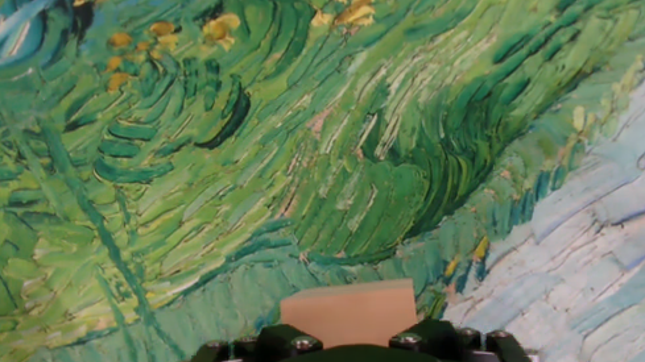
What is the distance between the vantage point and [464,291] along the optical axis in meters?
0.315

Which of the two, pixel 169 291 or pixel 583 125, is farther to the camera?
pixel 169 291

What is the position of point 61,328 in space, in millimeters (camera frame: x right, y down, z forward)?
(-145, 82, 344)

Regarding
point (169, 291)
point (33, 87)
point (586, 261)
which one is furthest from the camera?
point (33, 87)

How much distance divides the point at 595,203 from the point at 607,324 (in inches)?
2.50

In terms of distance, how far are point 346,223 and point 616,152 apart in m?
0.150

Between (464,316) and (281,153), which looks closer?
(464,316)

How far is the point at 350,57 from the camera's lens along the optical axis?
1.099 feet

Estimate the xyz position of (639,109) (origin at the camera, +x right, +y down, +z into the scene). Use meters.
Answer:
(0.169, -0.038, 0.310)

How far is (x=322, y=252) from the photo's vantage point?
1.076ft

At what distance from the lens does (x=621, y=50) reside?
314mm

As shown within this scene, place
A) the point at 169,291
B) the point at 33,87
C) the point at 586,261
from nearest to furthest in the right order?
the point at 586,261 → the point at 169,291 → the point at 33,87

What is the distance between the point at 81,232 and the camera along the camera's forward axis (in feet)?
1.140

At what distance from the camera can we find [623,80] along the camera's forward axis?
0.312 meters

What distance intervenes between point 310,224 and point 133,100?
0.125 m

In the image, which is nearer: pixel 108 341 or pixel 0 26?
pixel 108 341

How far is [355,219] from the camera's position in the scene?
0.327m

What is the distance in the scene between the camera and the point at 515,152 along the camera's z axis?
1.041 ft

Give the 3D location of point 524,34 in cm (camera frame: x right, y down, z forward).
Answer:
(11.1, -8.1, 32.2)

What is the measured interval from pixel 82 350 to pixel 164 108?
14.3 centimetres

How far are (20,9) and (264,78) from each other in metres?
0.154

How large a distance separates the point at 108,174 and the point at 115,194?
1.2cm

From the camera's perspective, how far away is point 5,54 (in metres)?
0.364
